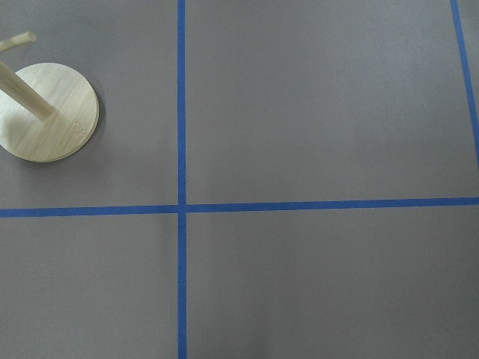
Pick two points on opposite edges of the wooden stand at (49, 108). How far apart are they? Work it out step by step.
Physical span ≈ 12.4 cm
Opposite edges: (49, 63), (49, 161)
Apparent span = 161 − 63 = 98 px
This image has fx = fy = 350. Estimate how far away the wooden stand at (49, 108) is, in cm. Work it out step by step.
Distance = focal length × physical span / apparent span = 350 × 12.4 / 98 = 44.3 cm
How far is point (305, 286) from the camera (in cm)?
41.9
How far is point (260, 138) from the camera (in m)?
0.446
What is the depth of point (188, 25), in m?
0.466
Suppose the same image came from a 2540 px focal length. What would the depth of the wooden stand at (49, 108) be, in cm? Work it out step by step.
Distance = focal length × physical span / apparent span = 2540 × 12.4 / 98 = 321.4 cm
